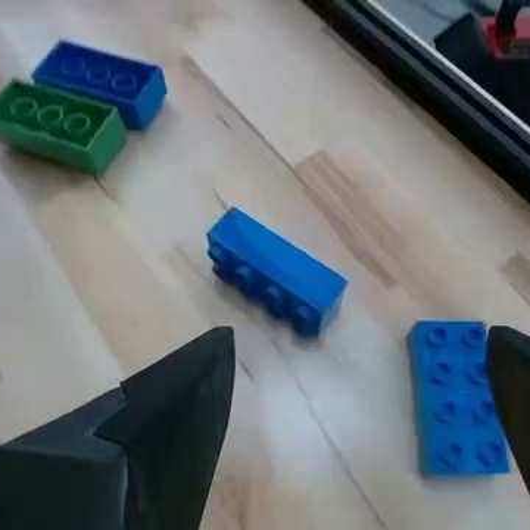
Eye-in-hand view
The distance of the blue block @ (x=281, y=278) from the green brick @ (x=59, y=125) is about 152 millimetres.
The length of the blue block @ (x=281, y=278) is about 66 millimetres.
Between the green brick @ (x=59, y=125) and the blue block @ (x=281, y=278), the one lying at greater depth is the green brick.
